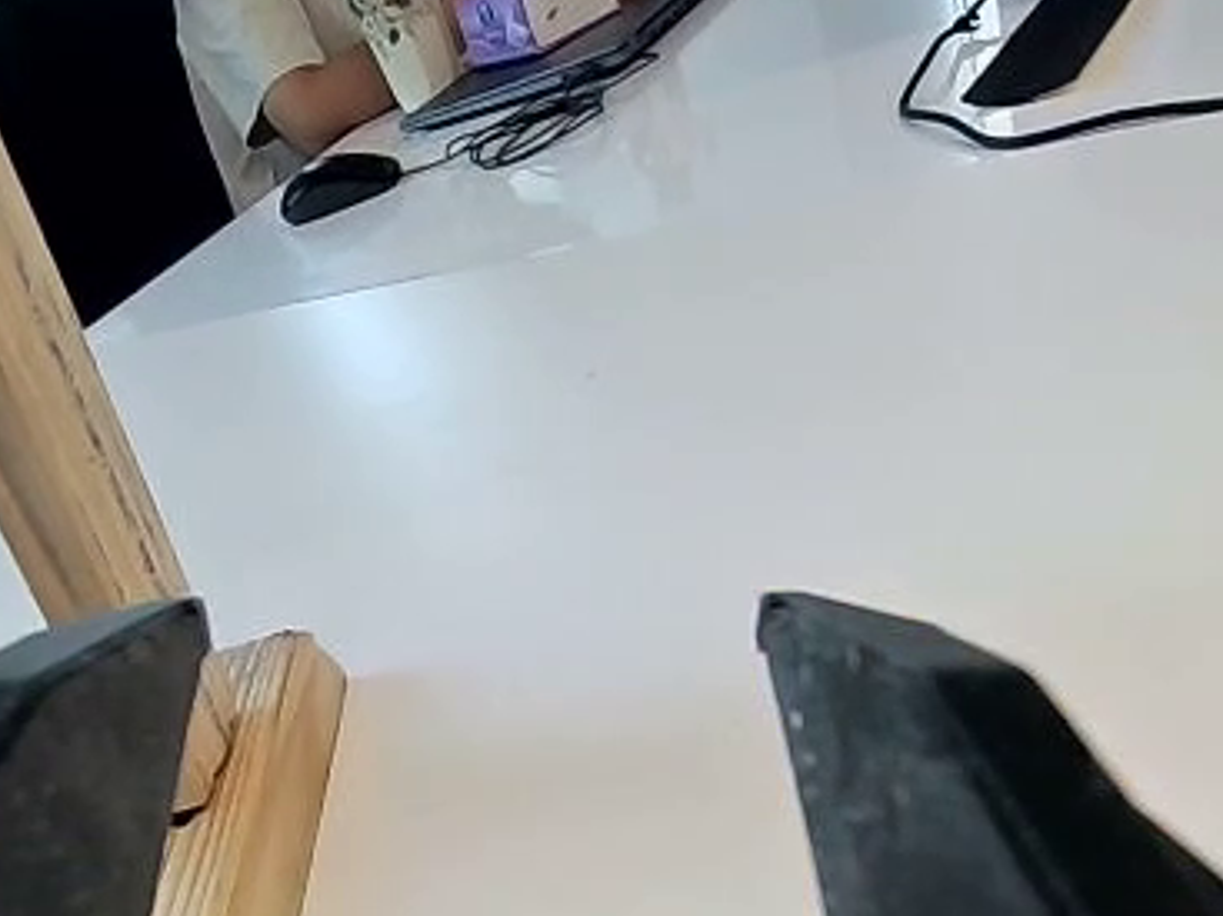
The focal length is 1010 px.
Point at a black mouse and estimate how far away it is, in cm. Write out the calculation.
Location: (341, 181)
Edges: (282, 204), (393, 160)
Size in the image = √((393 − 282)² + (204 − 160)²) = 119 px
Actual size ≈ 9.7 cm
Depth = focal length × actual size / size in the image = 1010 × 9.7 / 119 = 82.3 cm
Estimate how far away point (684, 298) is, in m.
0.413
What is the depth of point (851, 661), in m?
0.081
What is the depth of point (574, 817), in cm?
22.3
